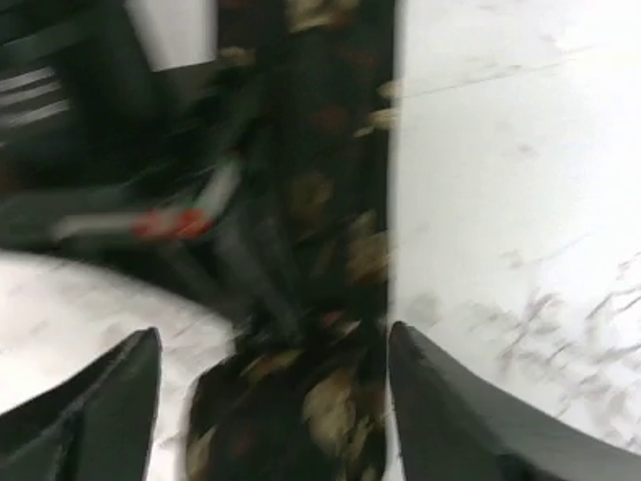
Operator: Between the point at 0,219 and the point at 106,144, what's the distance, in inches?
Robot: Just about 1.7 inches.
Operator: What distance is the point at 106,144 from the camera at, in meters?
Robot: I'd say 0.185 meters.
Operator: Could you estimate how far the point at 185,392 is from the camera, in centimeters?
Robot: 27.8 centimeters, roughly.
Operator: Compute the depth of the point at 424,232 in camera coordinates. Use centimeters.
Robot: I'd say 23.7 centimeters.
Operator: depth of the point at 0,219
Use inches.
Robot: Roughly 7.6 inches from the viewpoint.
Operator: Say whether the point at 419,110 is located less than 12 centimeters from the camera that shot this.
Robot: No
